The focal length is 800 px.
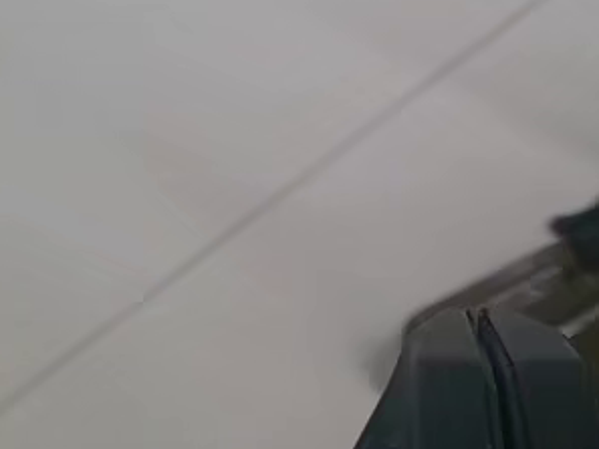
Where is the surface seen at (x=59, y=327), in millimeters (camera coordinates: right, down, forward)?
(-81, 36, 283)

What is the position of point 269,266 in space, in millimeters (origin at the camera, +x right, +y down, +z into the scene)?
(-10, 16, 293)

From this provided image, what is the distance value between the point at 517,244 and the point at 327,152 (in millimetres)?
91

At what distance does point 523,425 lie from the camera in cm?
6.5

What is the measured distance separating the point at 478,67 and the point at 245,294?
163mm

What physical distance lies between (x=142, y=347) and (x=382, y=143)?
0.130 meters

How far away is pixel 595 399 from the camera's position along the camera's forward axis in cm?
7.0

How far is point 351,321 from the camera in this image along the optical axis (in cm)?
27.2

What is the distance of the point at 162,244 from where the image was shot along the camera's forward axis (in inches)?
12.08

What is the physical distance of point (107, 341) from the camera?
277mm

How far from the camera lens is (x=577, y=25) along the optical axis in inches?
15.14

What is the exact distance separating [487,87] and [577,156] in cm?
5.9

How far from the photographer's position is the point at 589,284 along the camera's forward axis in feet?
0.865

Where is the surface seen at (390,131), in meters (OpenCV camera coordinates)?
(0.039, -0.039, 0.340)

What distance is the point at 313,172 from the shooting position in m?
0.327

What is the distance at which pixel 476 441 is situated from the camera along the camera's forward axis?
64 mm
